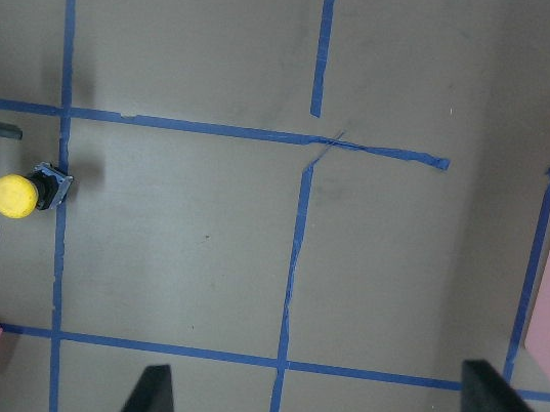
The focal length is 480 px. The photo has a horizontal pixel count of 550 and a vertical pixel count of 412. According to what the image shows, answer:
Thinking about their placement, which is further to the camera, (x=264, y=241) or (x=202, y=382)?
(x=202, y=382)

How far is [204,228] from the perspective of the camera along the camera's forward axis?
48.7 centimetres

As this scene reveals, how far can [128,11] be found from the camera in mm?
448

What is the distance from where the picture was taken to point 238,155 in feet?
1.545

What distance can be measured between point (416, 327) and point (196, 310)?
0.233m

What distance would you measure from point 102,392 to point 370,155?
15.28 inches

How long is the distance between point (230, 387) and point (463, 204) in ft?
1.028

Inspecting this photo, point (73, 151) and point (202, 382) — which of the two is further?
point (202, 382)

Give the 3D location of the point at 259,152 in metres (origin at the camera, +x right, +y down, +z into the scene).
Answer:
(-0.015, -0.053, 0.469)

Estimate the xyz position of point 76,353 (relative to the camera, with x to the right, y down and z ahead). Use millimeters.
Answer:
(-217, 161, 522)

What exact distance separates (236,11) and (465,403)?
0.398 metres

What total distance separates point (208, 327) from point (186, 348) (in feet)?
0.116

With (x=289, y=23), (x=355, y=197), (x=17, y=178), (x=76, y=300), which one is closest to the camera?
(x=17, y=178)

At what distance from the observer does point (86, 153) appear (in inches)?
18.79

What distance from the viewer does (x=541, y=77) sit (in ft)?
1.456

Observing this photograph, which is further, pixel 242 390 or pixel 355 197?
pixel 242 390

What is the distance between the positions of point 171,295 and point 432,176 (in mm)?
294

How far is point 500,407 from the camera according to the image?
0.119m

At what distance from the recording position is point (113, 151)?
47.6cm

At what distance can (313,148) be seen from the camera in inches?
18.36

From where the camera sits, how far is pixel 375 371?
1.674 feet

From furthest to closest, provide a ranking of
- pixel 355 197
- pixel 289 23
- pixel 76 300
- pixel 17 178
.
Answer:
pixel 76 300 → pixel 355 197 → pixel 289 23 → pixel 17 178

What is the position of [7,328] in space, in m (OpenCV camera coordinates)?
(-0.292, 0.134, 0.520)
